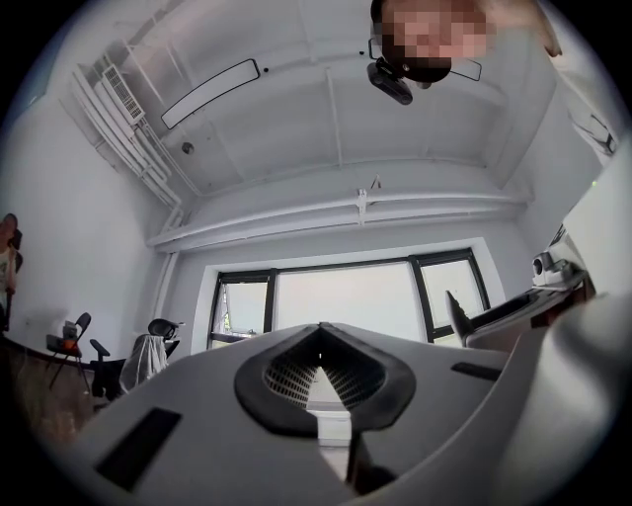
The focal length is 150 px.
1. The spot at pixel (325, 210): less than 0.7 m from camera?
No.
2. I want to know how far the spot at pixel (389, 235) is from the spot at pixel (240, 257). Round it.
Roughly 1.7 m.
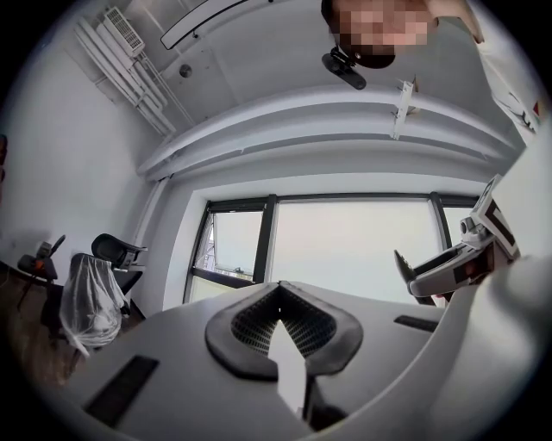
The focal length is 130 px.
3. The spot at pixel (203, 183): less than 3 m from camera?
Yes.
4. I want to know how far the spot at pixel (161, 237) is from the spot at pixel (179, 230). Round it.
Roughly 0.4 m.
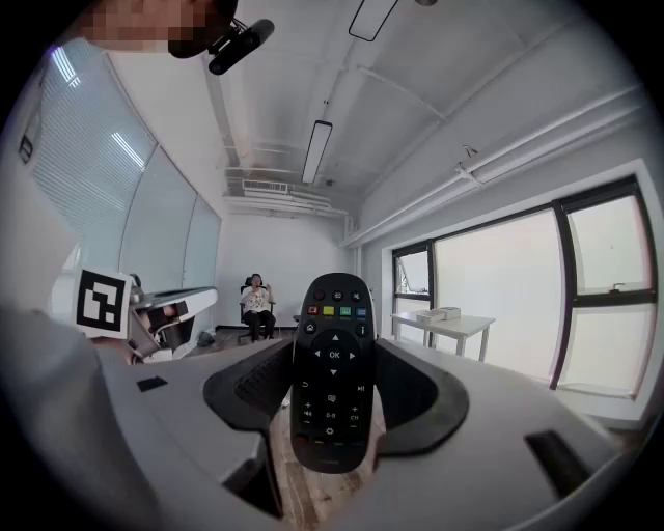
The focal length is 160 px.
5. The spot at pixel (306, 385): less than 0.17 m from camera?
Yes.
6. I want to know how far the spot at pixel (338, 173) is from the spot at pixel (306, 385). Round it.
Roughly 3.4 m.
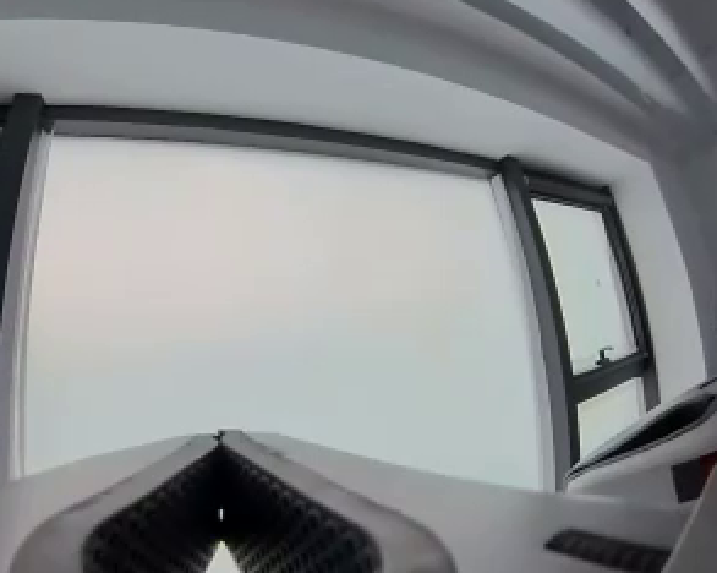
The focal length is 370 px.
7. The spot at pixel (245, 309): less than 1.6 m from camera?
Yes.
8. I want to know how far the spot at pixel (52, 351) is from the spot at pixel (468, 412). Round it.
Roughly 1.1 m.
